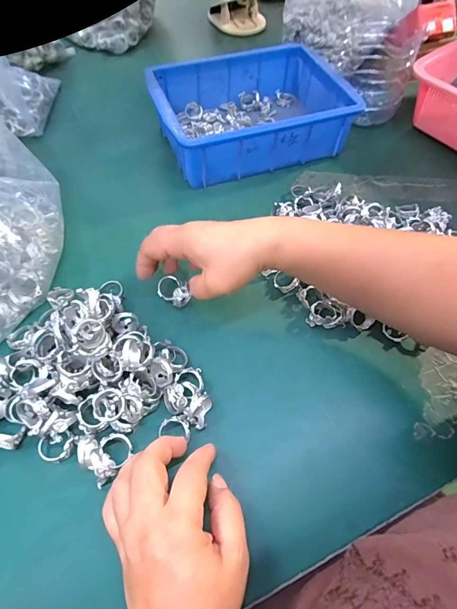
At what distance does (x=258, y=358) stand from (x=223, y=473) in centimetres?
10.4

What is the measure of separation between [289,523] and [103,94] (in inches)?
24.55

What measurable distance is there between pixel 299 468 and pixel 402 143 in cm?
48.1

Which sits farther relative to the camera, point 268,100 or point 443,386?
point 268,100

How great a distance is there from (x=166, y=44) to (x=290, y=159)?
39.3 centimetres

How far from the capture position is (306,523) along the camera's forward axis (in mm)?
261

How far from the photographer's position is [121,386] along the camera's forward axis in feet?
0.95

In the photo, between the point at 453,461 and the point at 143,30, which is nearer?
the point at 453,461

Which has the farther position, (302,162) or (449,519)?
(302,162)

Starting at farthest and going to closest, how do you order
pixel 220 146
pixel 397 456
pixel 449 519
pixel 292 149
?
pixel 292 149 → pixel 220 146 → pixel 397 456 → pixel 449 519

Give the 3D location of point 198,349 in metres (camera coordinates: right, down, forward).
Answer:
(-0.028, 0.043, 0.337)

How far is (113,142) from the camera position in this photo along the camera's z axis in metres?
0.49

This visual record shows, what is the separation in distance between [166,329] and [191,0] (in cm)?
76.8

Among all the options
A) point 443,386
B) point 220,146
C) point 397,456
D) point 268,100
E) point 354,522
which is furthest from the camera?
point 268,100

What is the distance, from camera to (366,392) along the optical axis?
1.054ft

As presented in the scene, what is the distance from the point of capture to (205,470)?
0.24 m

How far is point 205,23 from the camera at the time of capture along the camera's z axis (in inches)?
27.07

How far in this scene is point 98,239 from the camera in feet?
1.35

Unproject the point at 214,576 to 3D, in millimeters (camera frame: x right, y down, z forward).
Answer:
(-8, 156, 203)

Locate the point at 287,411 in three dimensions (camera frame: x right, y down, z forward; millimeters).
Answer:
(52, 93, 307)

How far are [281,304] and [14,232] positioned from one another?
28.3 cm

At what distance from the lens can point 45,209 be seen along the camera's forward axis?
0.39 metres

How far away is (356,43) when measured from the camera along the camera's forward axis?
1.706 ft
